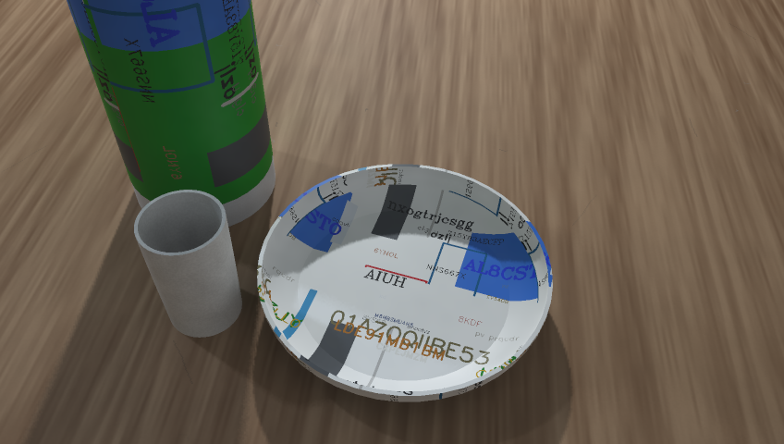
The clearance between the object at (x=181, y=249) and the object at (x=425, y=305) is 0.8 centimeters.
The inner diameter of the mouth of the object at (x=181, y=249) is 2.9 centimeters.
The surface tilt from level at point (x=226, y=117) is 90°.
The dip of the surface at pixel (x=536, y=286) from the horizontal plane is 49°.
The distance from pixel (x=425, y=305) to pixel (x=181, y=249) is 10.1 centimeters.
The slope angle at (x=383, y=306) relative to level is 0°.
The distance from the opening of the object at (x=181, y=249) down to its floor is 5.0 centimeters.
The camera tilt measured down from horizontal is 47°.
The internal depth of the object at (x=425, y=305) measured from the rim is 1.6 centimeters.
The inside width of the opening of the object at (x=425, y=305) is 11.5 centimeters.
